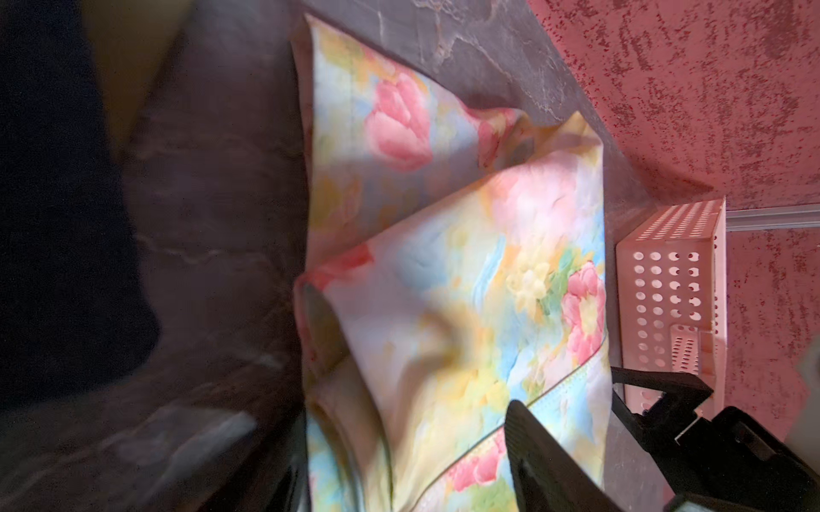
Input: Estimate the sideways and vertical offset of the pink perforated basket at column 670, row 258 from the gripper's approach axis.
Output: Go 0.281 meters to the right and 0.055 meters down.
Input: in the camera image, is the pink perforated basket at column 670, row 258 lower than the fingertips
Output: No.
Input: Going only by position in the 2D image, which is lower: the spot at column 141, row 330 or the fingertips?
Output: The fingertips are lower in the 2D image.
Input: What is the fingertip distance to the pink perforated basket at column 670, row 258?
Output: It's 0.354 meters.
